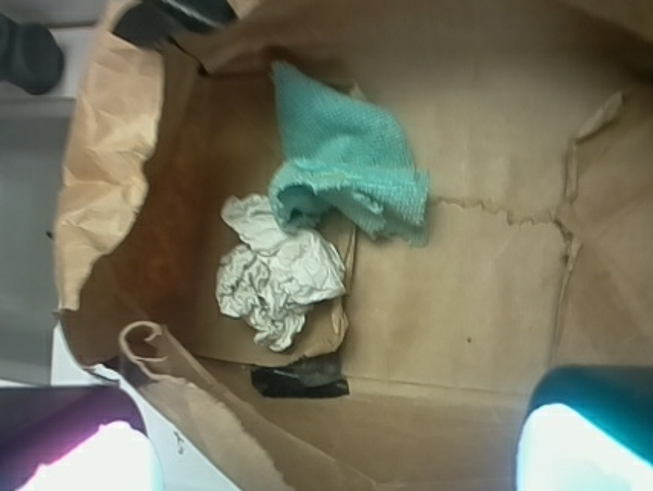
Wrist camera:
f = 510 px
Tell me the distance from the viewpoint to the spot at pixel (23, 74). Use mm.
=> about 298 millimeters
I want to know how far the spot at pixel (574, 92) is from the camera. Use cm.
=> about 24.6 centimeters
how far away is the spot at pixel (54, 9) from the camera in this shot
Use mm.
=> about 302 millimeters
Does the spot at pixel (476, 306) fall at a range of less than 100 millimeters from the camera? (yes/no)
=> no
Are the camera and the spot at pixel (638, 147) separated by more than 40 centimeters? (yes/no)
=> no
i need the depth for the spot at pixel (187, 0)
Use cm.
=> about 16.8 centimeters
